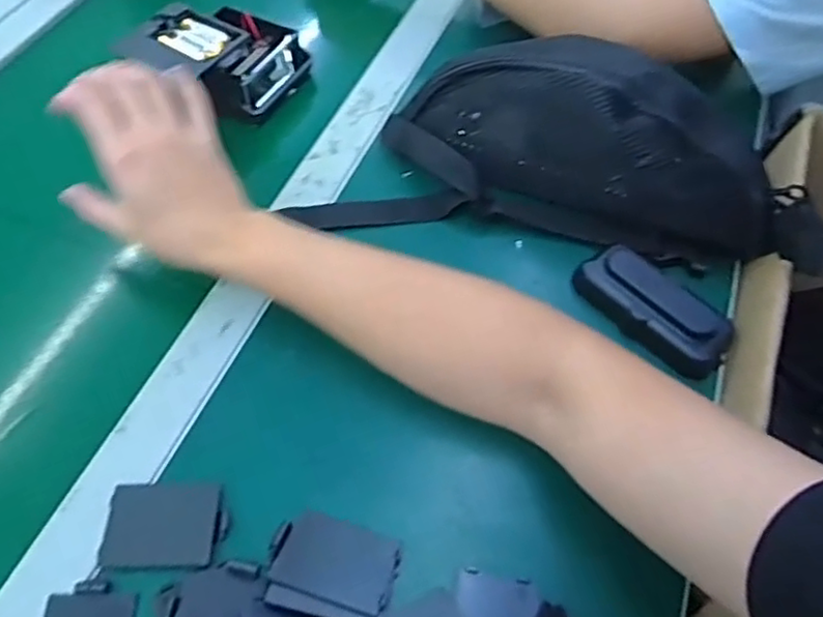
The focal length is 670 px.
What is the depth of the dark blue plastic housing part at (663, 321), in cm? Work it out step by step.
Edge pixels: (583, 262), (720, 362)
Real size ~ 11.5 cm
Apparent size = sqrt((720 - 583)**2 + (362 - 262)**2) = 170 px
Distance = focal length * real size / apparent size = 670 * 11.5 / 170 = 45.3 cm
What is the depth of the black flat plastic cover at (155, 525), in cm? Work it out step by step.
Edge pixels: (105, 527), (227, 524)
Real size ~ 6.7 cm
Apparent size = sqrt((227 - 105)**2 + (527 - 524)**2) = 122 px
Distance = focal length * real size / apparent size = 670 * 6.7 / 122 = 36.8 cm
